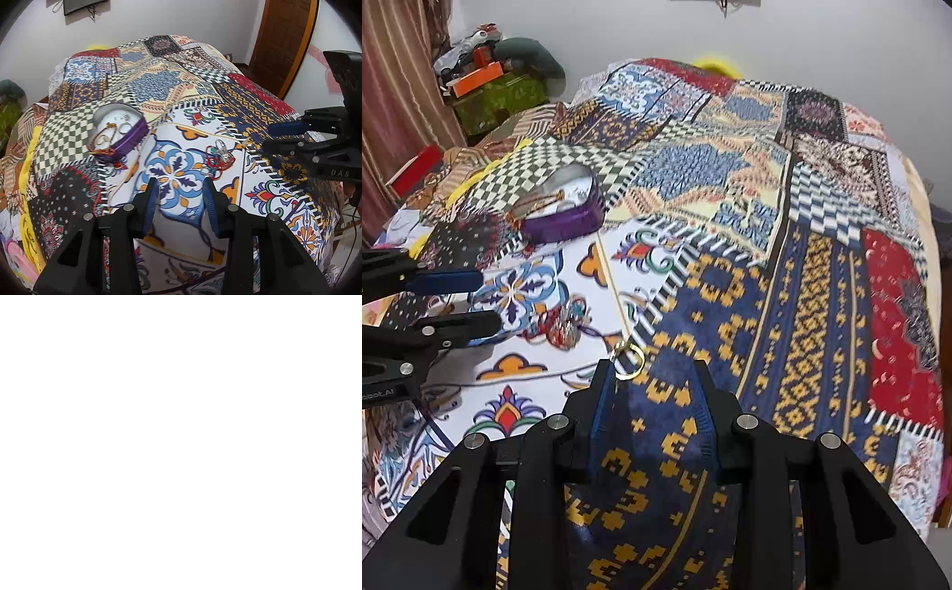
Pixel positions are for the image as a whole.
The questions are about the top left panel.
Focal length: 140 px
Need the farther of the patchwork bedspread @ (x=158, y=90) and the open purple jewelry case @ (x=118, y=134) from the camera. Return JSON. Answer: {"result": "patchwork bedspread"}
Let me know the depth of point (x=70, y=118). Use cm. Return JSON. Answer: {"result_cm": 23.5}
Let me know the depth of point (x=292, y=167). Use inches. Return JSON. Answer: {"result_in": 5.4}
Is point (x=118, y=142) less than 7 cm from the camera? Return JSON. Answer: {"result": false}
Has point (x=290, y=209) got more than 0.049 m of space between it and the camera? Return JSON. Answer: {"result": true}
